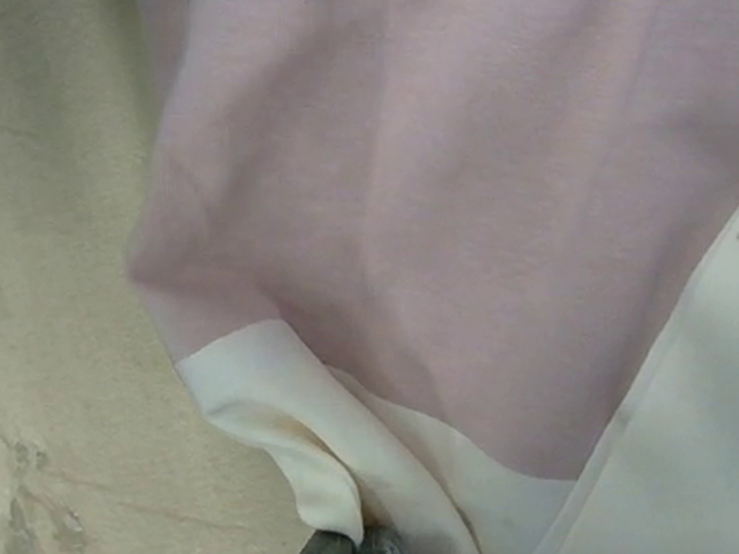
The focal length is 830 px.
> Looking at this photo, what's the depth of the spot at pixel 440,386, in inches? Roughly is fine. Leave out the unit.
6
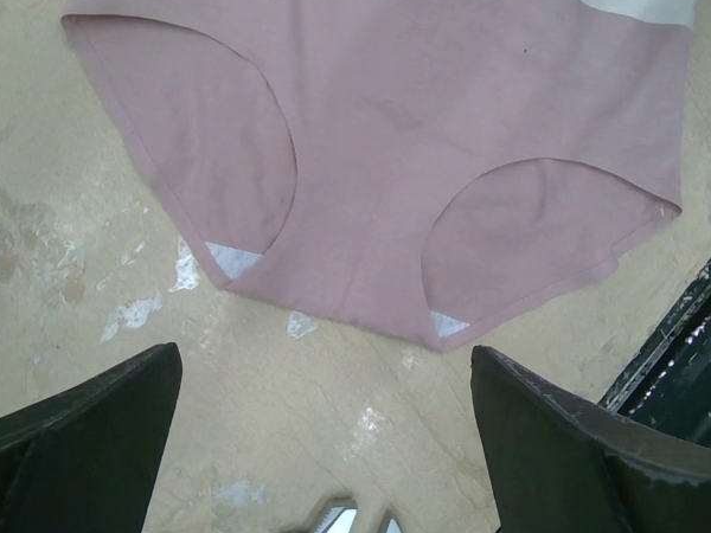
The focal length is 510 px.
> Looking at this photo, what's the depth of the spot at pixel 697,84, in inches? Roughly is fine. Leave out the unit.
12
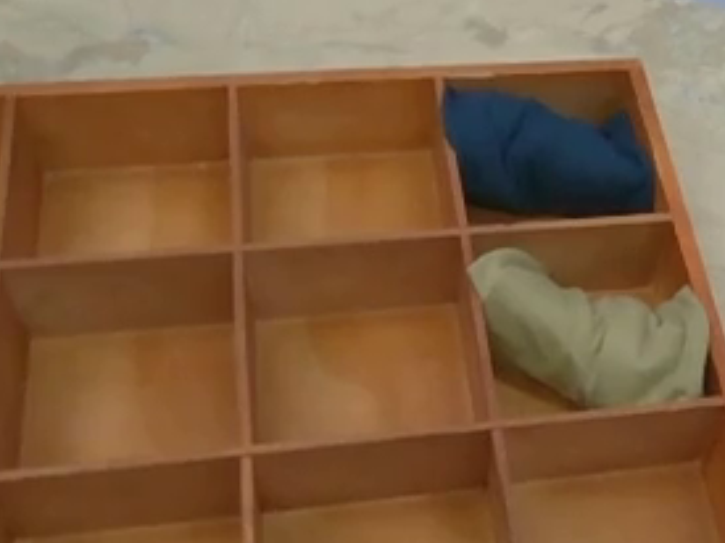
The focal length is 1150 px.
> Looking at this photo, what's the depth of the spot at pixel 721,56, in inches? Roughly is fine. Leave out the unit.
22
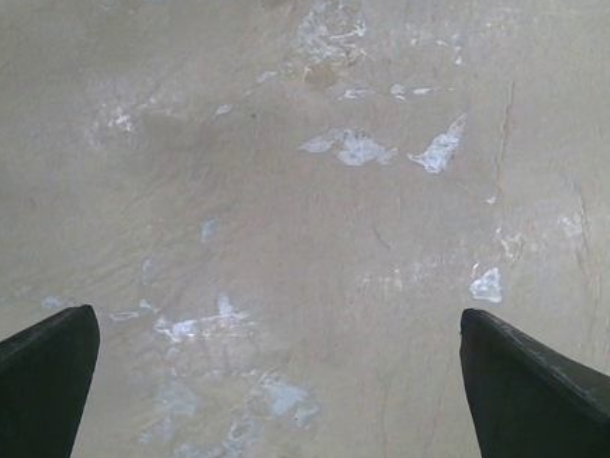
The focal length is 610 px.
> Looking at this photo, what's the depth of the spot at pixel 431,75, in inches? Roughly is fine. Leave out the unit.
10
